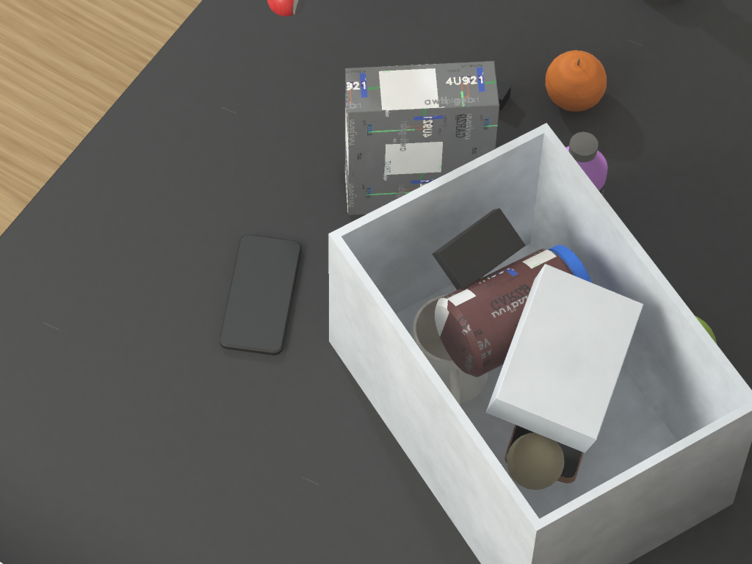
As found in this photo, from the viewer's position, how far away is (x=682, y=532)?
105.73 inches

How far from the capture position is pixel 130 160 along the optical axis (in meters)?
2.909

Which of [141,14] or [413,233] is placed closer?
[413,233]

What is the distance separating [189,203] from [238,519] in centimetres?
39.0

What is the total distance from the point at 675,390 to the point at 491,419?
20.1 cm

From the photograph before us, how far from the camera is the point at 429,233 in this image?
2706 mm

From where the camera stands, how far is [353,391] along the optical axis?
2.765m

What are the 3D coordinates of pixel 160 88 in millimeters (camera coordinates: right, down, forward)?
(-244, -219, 2959)

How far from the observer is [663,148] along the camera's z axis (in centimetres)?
292.7

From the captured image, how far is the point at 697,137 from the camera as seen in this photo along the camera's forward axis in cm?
293.5

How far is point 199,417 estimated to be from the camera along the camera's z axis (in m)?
2.747

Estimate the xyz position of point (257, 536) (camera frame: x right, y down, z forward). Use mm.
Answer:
(-122, 261, 2678)

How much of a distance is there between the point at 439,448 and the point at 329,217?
37.7 cm

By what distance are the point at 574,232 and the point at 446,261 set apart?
170 millimetres

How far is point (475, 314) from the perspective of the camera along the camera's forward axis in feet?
8.536

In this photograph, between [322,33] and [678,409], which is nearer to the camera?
[678,409]

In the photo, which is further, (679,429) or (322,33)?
(322,33)

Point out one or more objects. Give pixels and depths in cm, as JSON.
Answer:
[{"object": "ball", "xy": [535, 461], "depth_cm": 255.9}]
